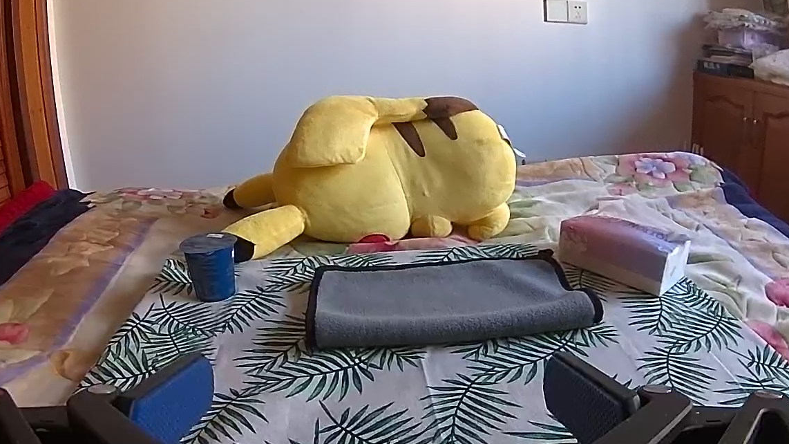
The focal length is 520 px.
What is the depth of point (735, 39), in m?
1.44
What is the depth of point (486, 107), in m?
1.75
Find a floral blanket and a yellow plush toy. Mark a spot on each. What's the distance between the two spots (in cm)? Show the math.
Floral blanket: pixel (41, 331), depth ~ 49.5 cm
Yellow plush toy: pixel (363, 166), depth ~ 74.5 cm
Offset in the image plane ~ 42.5 cm
Depth offset = 74.5 - 49.5 = 25.0 cm
Distance = sqrt(offset in the image plane**2 + depth offset**2) = sqrt(42.5**2 + 25.0**2) = 49.3 cm
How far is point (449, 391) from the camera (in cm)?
40.5
